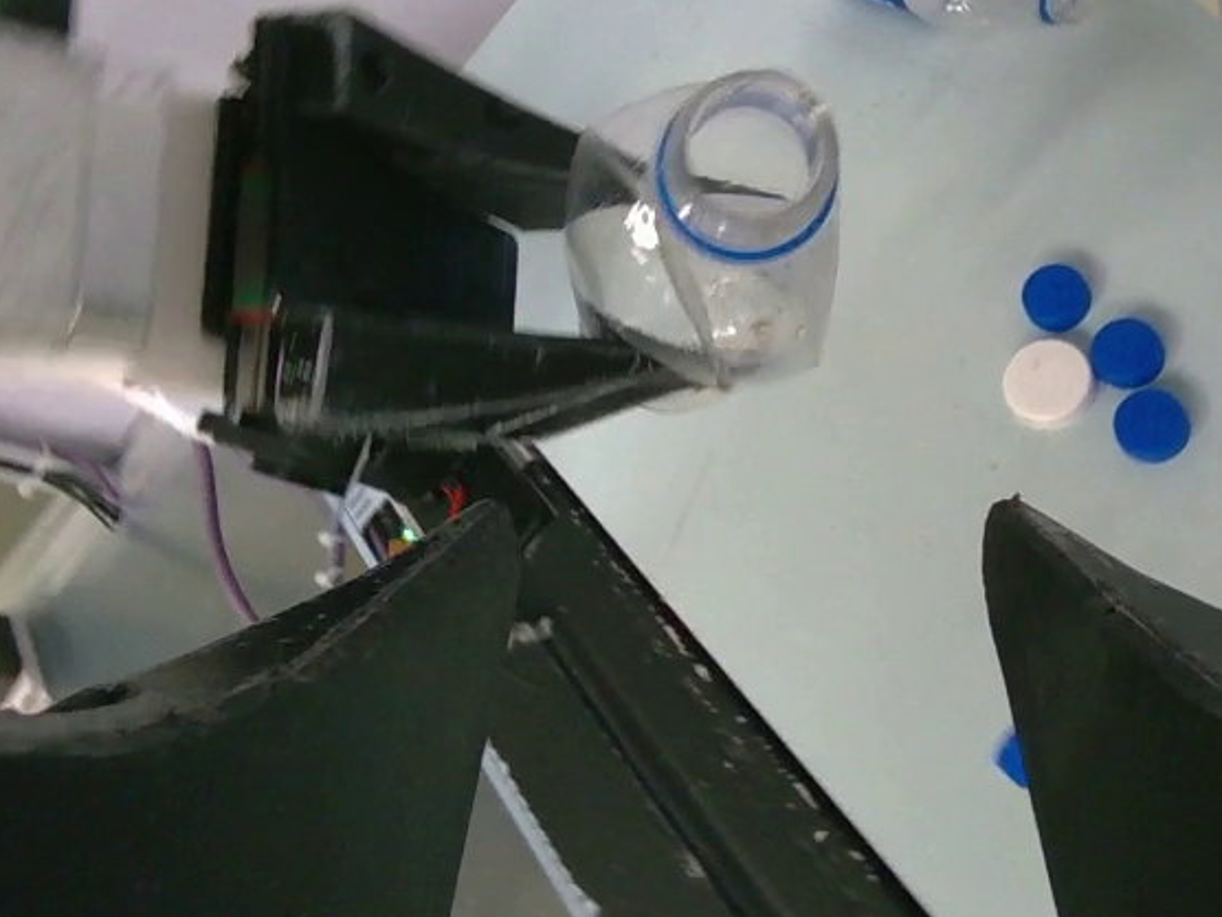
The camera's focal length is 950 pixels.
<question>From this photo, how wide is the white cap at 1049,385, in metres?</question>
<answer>About 0.041 m across.</answer>
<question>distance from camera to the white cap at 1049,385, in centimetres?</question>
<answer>The camera is 42.0 cm from the white cap at 1049,385.</answer>
